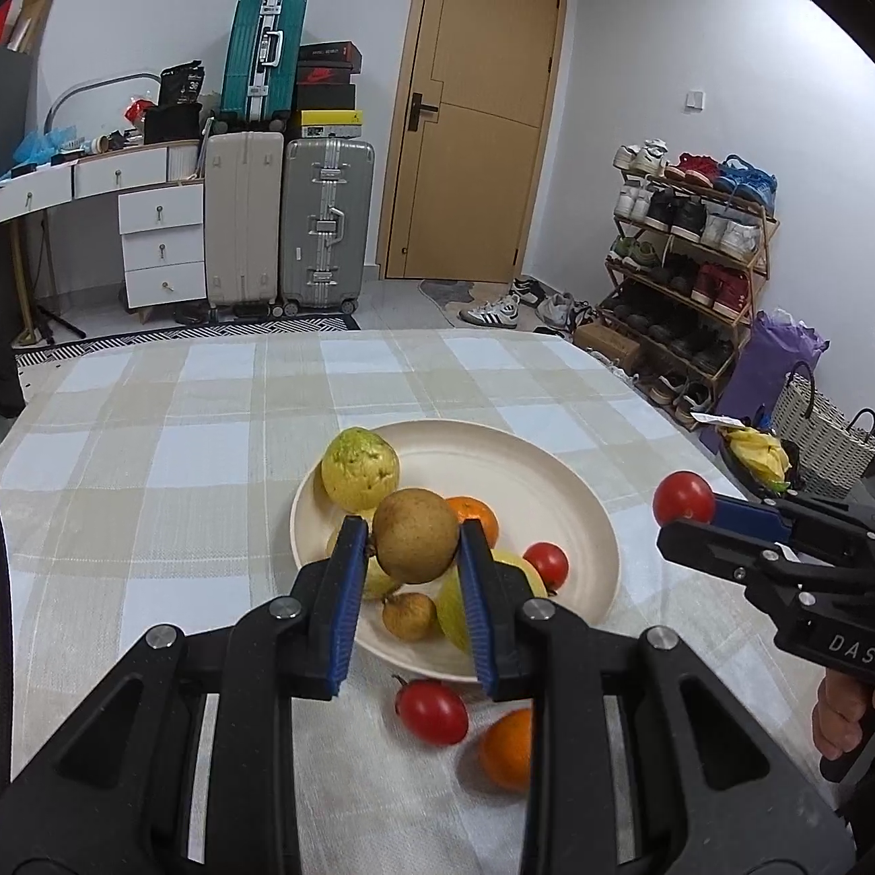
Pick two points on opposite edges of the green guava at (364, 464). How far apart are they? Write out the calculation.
Actual size ≈ 5.7 cm
Edge pixels: (332, 502), (385, 440)
Size in the image = √((385 − 332)² + (502 − 440)²) = 82 px
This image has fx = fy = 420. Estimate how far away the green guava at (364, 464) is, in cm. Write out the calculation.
Depth = focal length × actual size / size in the image = 420 × 5.7 / 82 = 29.2 cm
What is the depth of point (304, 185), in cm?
155.6
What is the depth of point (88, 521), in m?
0.24
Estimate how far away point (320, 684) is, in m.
0.06
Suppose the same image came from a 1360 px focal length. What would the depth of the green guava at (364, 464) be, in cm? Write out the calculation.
Depth = focal length × actual size / size in the image = 1360 × 5.7 / 82 = 94.5 cm
